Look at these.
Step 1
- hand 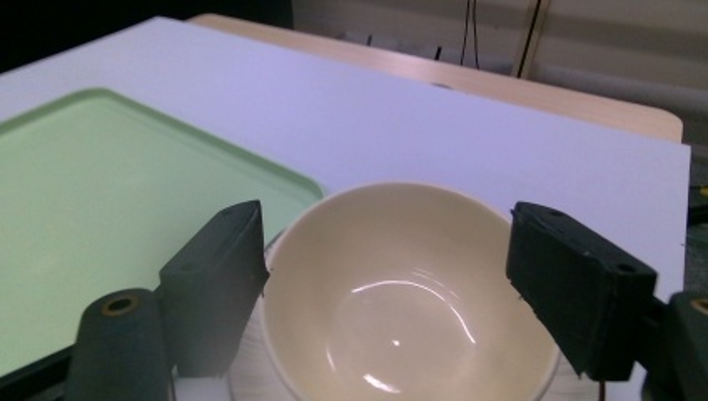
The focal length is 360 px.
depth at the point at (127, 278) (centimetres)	24.4
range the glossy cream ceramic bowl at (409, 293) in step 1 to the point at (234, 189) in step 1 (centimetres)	17.3
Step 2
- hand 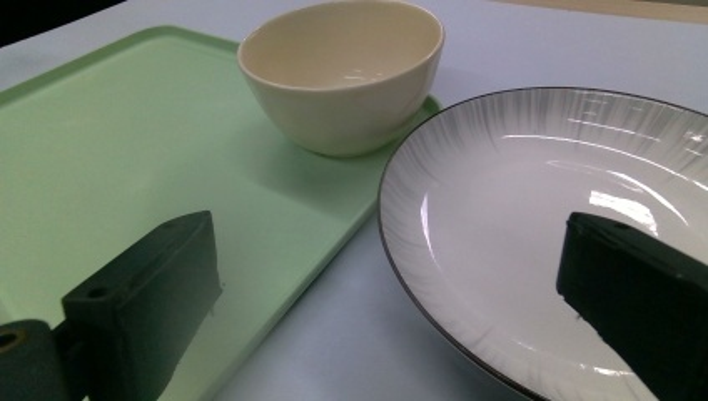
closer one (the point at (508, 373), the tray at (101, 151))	point at (508, 373)
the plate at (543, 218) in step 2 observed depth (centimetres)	18.6
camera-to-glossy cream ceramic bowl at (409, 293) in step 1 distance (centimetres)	21.0
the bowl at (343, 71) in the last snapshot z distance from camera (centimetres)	27.5
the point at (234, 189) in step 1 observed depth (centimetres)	30.2
